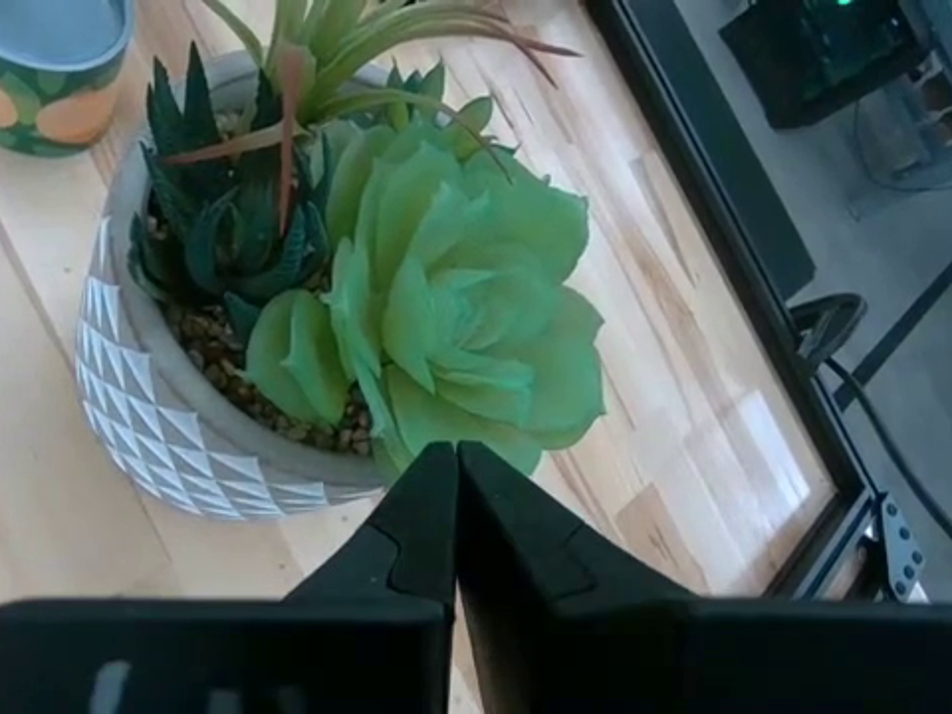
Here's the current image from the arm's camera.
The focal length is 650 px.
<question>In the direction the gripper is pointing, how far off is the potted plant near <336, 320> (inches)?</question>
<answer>About 1.2 in</answer>
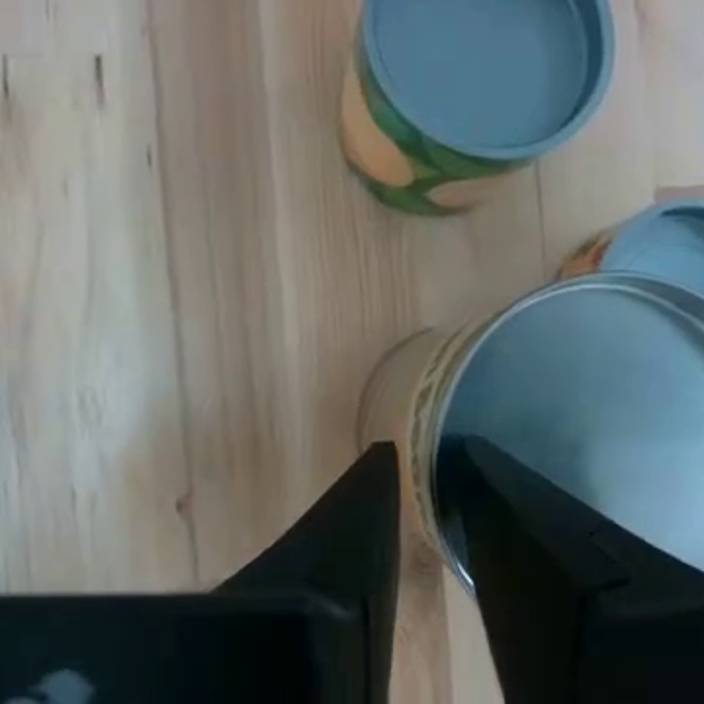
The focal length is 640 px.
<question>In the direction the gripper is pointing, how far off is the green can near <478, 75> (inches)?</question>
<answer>About 2.9 in</answer>
